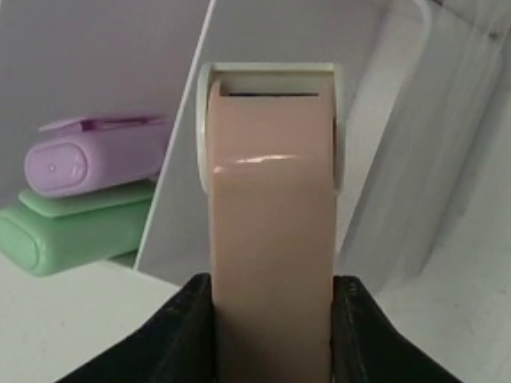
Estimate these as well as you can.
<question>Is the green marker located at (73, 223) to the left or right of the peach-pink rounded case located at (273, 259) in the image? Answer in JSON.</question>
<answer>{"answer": "left"}</answer>
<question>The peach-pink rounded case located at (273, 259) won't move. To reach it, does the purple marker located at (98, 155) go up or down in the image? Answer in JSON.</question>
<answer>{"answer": "down"}</answer>
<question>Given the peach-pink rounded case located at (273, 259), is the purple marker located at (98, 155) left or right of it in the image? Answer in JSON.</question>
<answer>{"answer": "left"}</answer>
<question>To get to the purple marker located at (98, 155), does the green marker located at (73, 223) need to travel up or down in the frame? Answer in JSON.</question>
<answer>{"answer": "up"}</answer>
